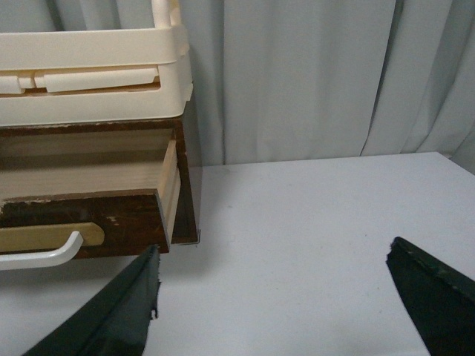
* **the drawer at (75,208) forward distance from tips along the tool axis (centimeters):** 14.6
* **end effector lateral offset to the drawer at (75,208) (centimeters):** 15.9 left
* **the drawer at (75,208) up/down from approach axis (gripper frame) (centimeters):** 8.8 down
